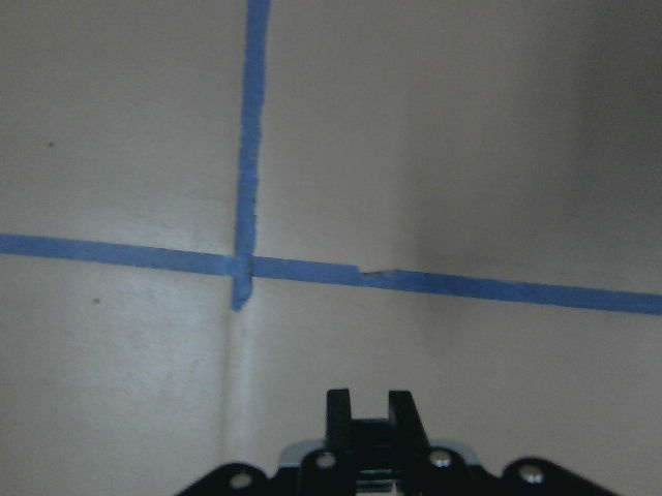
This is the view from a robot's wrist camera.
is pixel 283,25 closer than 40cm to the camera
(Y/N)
Y
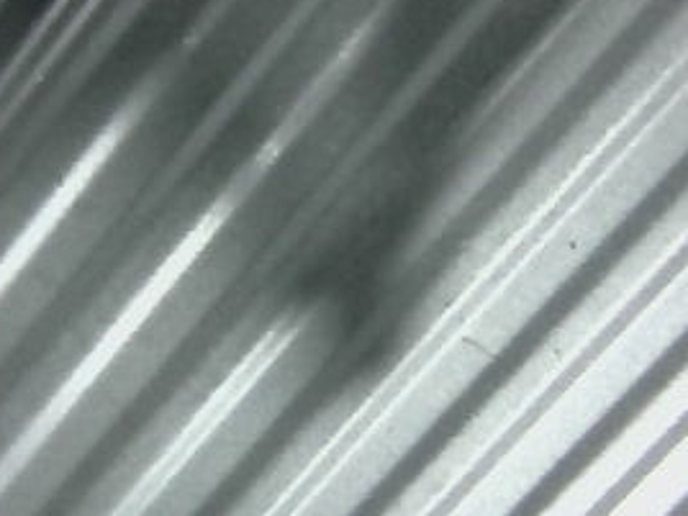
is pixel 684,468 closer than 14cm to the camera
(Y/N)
N
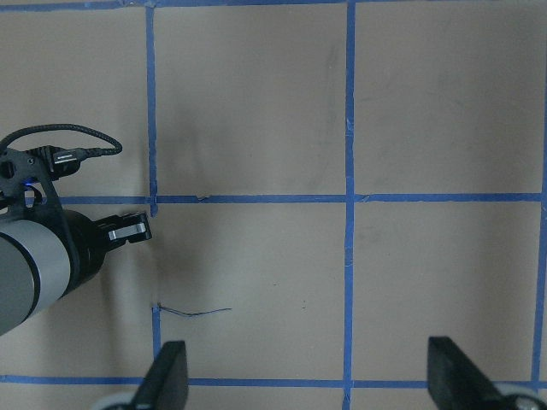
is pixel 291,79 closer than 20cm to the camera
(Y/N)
N
